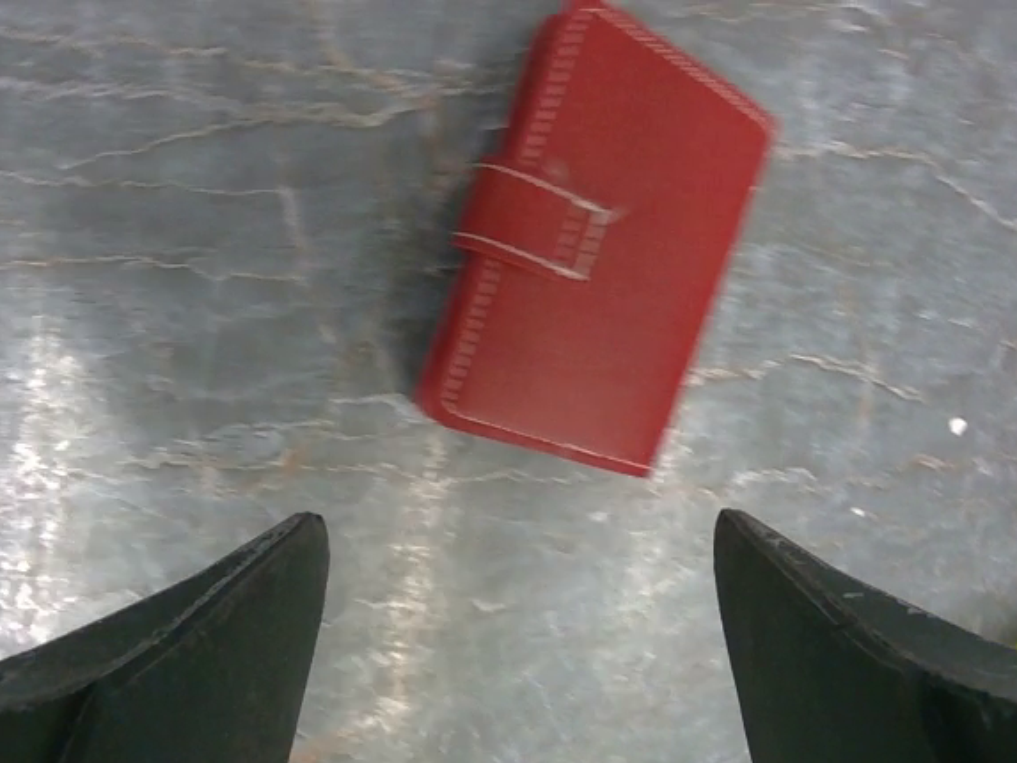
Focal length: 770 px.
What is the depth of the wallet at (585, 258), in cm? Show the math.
Real size ≈ 10.3 cm
Opposite edges: (516, 442), (667, 42)
Size in the image = √((667 − 516)² + (442 − 42)²) = 428 px
Distance from the camera = focal length × real size ÷ size in the image = 770 × 10.3 ÷ 428 = 18.5 cm
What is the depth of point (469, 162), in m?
0.191
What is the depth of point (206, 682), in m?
0.092
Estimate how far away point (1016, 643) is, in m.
0.350
